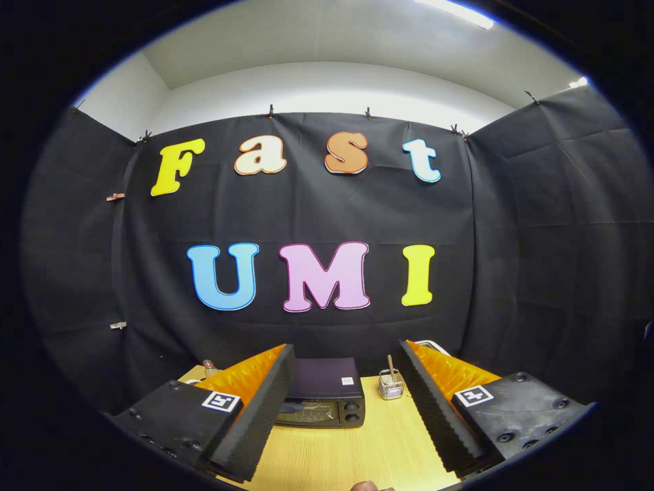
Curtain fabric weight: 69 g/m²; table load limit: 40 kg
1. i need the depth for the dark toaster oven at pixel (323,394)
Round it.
43cm
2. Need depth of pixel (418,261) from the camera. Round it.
95cm
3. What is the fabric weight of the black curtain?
69 g/m²
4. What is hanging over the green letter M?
The M is pink-purple, not green.
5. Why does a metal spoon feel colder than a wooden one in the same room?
Metal conducts heat away from your hand faster than wood does.
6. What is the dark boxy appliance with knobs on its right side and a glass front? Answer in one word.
Oven
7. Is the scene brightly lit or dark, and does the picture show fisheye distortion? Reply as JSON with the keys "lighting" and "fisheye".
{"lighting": "bright", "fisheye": true}
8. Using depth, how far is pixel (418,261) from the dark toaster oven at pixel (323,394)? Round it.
75cm
